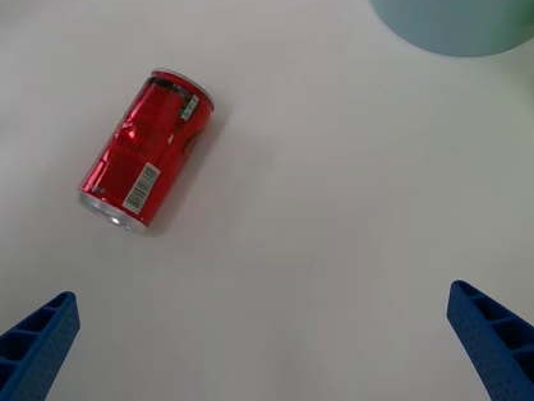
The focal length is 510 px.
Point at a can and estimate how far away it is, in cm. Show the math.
Position in the image: (146, 147)
Edges: (107, 217), (191, 82)
Size in the image = sqrt((191 - 107)^2 + (217 - 82)^2) = 159 px
Actual size: about 10.6 cm
Depth = focal length * actual size / size in the image = 510 * 10.6 / 159 = 34.0 cm
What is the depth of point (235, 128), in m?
0.379
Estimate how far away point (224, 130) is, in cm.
38.0
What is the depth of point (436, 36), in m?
0.370
